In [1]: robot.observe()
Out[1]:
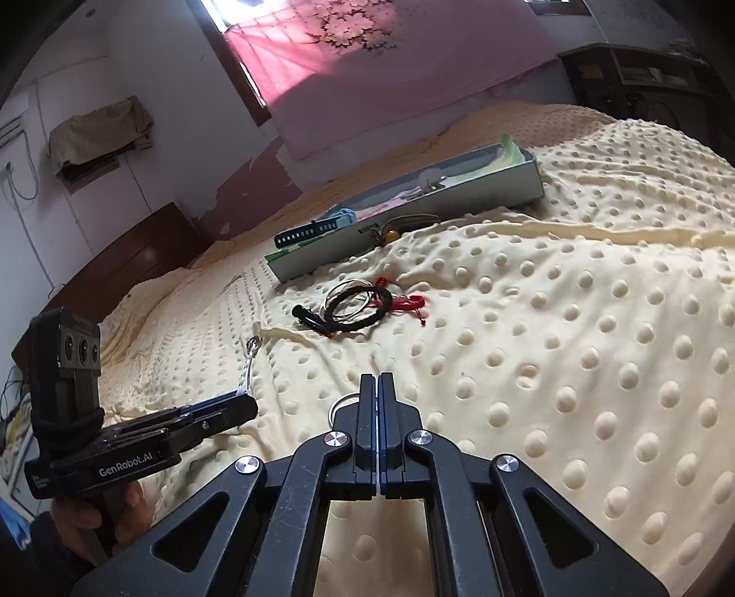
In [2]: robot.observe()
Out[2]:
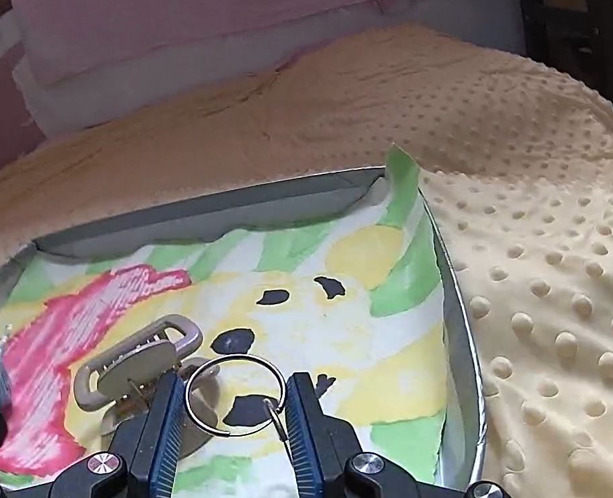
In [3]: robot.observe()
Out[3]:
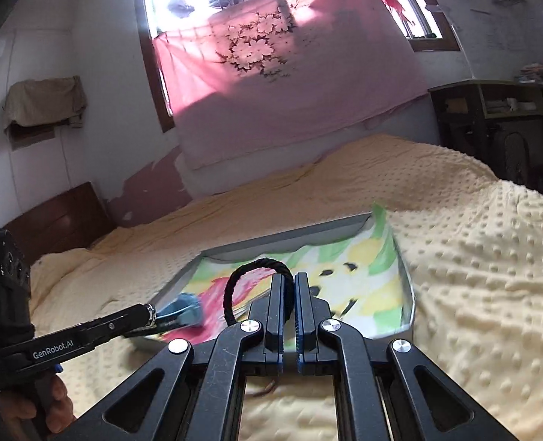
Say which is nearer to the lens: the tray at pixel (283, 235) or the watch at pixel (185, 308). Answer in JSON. {"answer": "watch"}
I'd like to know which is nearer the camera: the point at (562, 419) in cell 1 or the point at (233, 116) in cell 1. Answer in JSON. {"answer": "point at (562, 419) in cell 1"}
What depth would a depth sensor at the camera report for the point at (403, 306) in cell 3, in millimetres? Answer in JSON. {"answer_mm": 166}
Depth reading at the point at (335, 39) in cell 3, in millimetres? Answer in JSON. {"answer_mm": 822}
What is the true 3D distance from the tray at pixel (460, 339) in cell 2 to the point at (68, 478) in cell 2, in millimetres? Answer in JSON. {"answer_mm": 127}
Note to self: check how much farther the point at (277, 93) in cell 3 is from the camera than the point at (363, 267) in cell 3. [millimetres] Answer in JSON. {"answer_mm": 736}
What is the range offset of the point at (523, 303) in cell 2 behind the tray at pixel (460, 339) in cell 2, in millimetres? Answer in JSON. {"answer_mm": 26}
